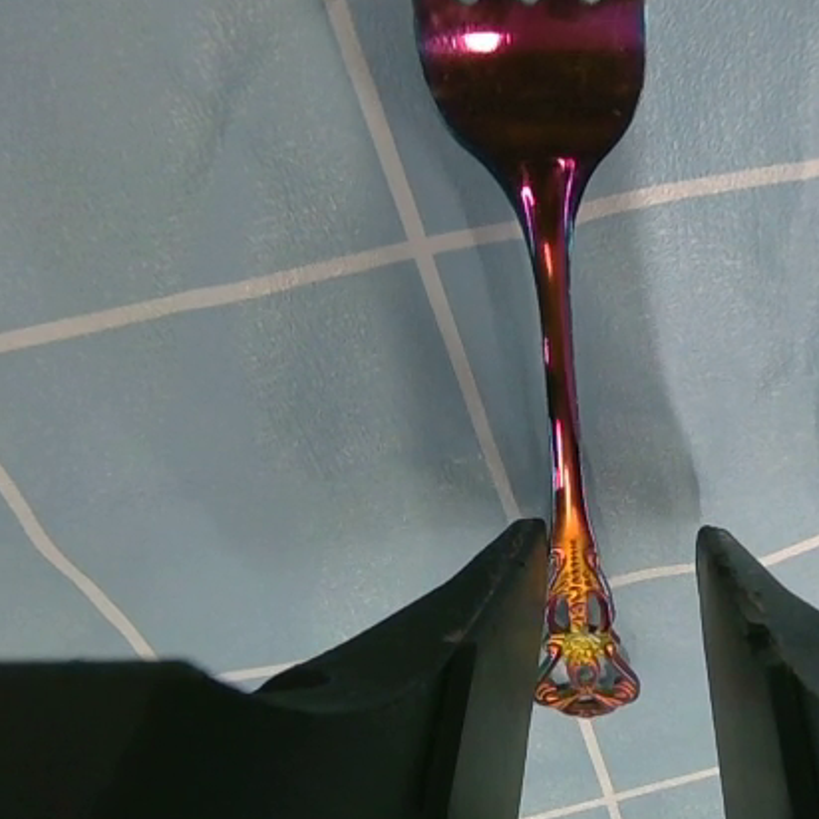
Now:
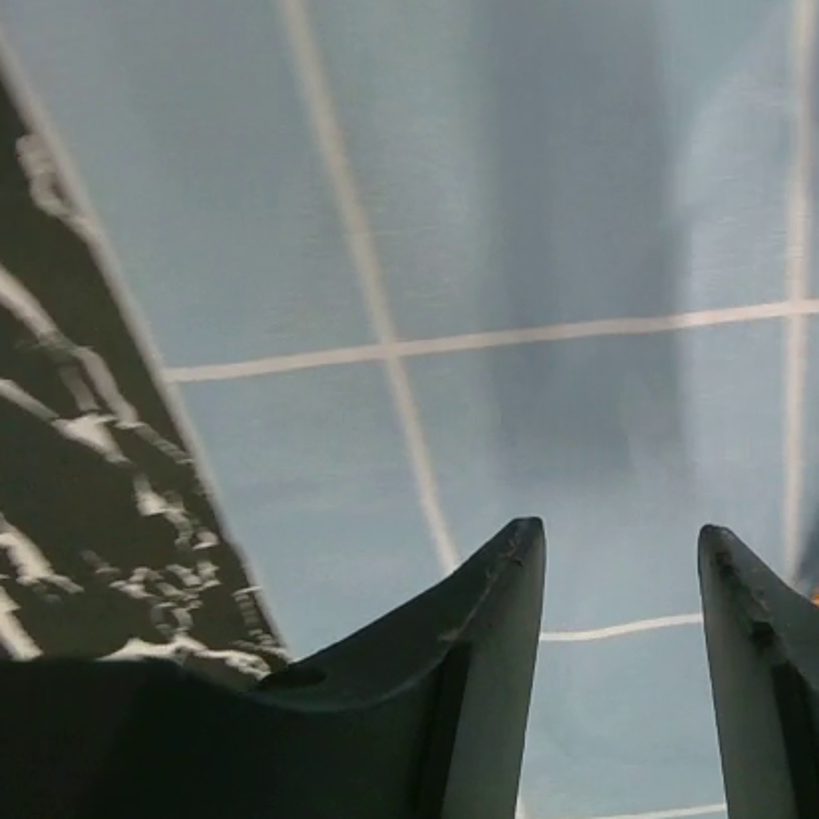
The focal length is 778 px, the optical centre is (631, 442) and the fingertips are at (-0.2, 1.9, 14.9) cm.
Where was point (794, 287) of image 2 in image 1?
[406, 224]
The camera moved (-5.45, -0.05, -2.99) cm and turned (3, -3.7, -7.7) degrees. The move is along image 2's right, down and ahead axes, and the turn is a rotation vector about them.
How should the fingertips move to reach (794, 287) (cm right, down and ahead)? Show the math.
In image 1: (406, 224)
Lens distortion: small
Corrected for the turn = (406, 224) rotated by (-3, 3.7, 7.7) degrees = (490, 246)
Parallax in x = 490 - 794 = -304 px
Pixels from centre = 490 - 631 = -141 px
Depth = (focal length * move right - pixels from centre * move ahead) / parallax = (778 * (-5.45) - (-141) * (-2.99)) / (-304) = (-4240.1 - 421.59) / (-304) = -4661.69 / (-304) = 15.3 cm
Right of the camera = (x - centre x) * depth / focal length = (794 - 631) * 15.3 / 778 = 3.2 cm
Down from the camera = (y - centre y) * depth / focal length = (287 - 442) * 15.3 / 778 = -3.0 cm
From the fingertips = (right, down, depth) - fingertips = (3.2, -3.0, 15.3) - (-0.2, 1.9, 14.9) = (3.4, -4.9, 0.4) cm
Between the fingers? no
